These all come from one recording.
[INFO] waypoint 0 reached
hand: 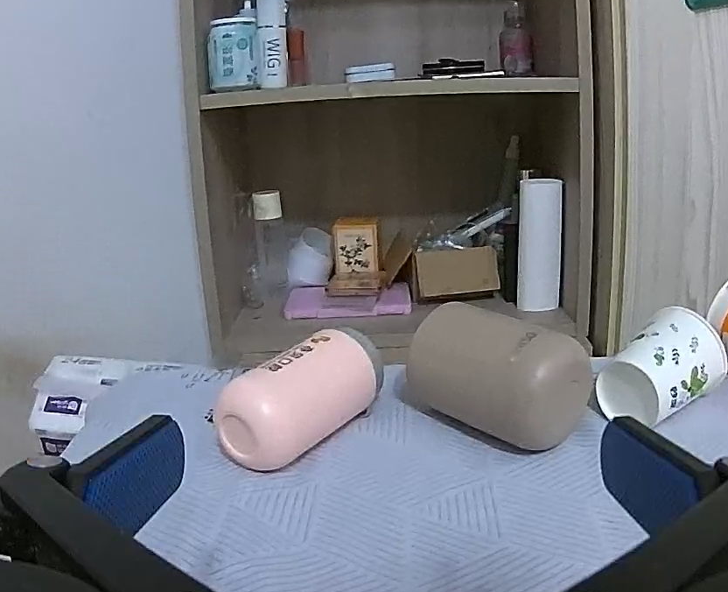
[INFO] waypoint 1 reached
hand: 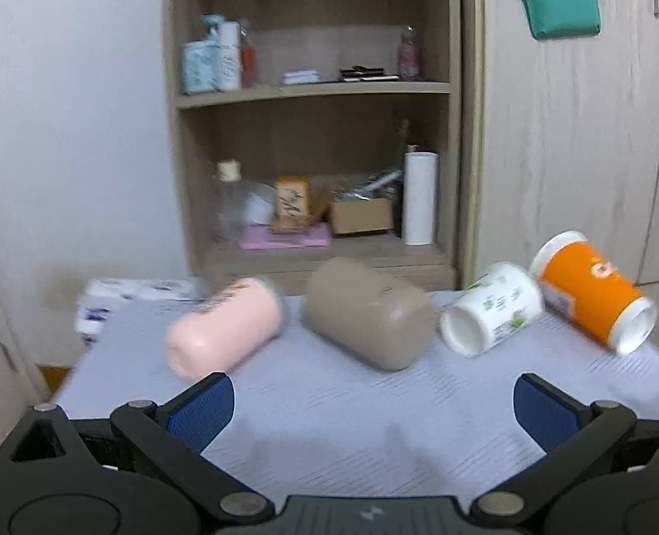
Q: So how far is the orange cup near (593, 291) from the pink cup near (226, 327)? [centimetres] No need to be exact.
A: 35 cm.
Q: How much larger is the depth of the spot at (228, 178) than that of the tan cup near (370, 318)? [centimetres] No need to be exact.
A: 51 cm.
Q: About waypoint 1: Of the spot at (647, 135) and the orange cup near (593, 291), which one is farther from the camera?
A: The spot at (647, 135).
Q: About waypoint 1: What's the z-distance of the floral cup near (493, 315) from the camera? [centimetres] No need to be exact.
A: 36 cm.
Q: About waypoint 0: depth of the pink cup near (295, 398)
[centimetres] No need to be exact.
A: 39 cm.
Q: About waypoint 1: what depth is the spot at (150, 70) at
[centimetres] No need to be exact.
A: 96 cm.
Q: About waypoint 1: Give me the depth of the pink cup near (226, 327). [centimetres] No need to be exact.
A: 36 cm.
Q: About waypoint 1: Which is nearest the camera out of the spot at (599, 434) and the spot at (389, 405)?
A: The spot at (599, 434).
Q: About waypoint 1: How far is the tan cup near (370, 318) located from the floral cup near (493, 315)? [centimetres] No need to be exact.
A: 11 cm.
